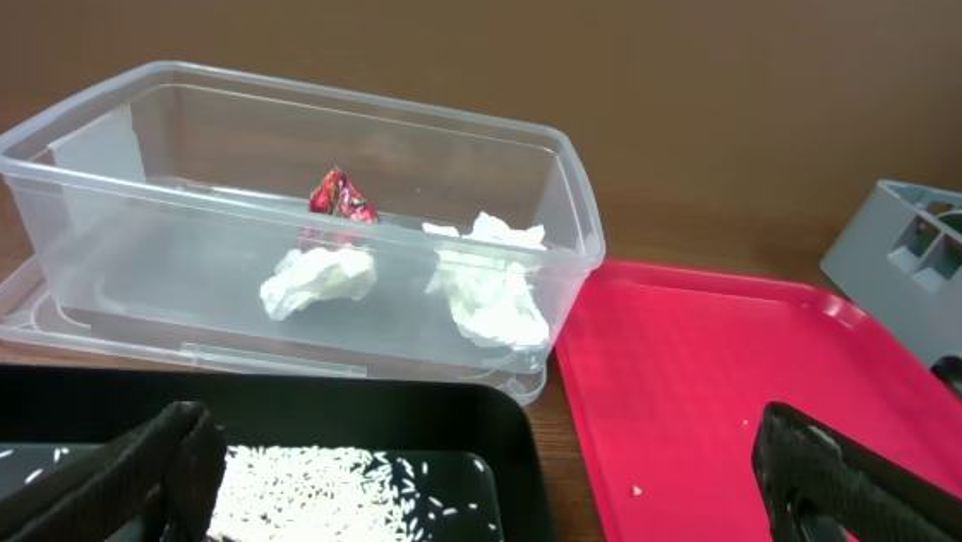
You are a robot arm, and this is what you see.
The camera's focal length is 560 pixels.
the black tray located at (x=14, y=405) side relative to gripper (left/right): left
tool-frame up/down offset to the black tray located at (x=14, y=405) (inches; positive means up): -3.9
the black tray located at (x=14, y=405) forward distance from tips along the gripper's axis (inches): 4.4
